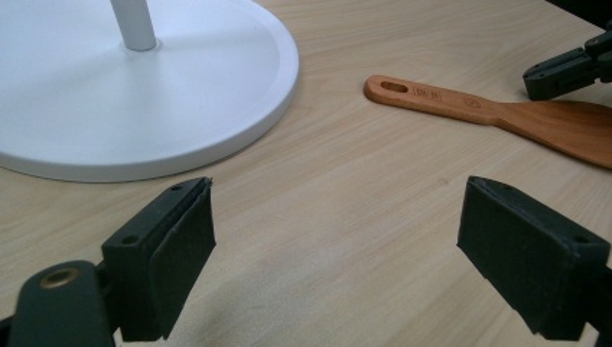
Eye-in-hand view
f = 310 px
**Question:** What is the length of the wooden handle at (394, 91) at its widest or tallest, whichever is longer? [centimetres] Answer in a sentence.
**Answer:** Along its longest axis, the wooden handle at (394, 91) measures 9.9 cm.

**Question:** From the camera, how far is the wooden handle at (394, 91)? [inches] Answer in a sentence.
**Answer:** The distance between the lens and the wooden handle at (394, 91) is 8.7 in.

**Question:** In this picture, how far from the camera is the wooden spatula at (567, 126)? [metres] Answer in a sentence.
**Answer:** Measured from the camera, the wooden spatula at (567, 126) is 0.233 m away.

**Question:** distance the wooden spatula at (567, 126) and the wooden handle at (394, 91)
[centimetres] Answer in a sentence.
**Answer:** A straight line from the wooden spatula at (567, 126) to the wooden handle at (394, 91) would be 13.6 cm long.

